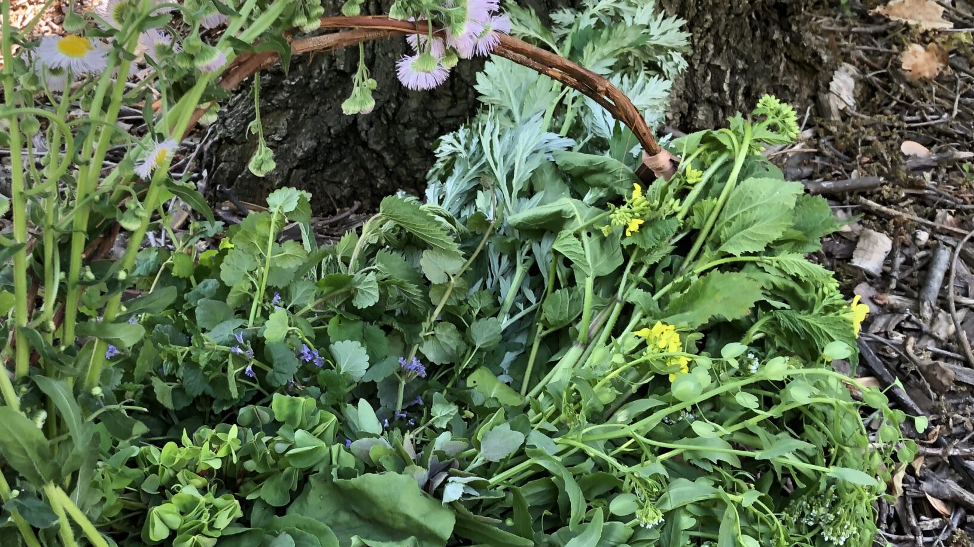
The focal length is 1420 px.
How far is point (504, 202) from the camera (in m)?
0.788
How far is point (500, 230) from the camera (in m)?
0.796
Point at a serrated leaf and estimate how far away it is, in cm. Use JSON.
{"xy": [755, 216], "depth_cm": 74.0}
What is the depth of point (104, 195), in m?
0.574
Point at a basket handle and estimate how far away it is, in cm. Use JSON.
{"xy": [502, 48], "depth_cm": 65.0}
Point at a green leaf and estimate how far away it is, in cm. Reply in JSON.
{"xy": [379, 512], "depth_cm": 65.8}
